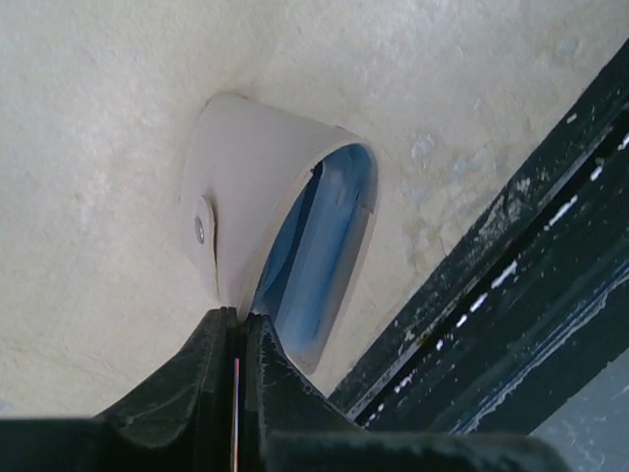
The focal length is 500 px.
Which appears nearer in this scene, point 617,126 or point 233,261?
point 233,261

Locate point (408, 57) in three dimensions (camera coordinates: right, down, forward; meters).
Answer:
(0.041, -0.079, 0.227)

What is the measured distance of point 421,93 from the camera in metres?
0.236

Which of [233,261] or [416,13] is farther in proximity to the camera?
[416,13]

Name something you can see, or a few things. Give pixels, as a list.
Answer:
- tan card holder (255, 190)

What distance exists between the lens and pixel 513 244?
0.291 m

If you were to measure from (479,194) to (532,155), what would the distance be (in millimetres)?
32

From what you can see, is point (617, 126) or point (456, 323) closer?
point (617, 126)

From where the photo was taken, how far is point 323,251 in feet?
0.503

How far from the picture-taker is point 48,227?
0.231m

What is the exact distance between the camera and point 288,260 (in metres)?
0.153

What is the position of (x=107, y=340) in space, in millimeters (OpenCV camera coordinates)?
(-115, 58, 268)

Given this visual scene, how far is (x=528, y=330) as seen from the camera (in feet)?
1.030

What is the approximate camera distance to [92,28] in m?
0.196

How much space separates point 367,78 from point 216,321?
5.73 inches

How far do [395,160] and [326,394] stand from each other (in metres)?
0.157

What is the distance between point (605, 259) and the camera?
0.976 feet

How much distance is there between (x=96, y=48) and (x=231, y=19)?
57 mm
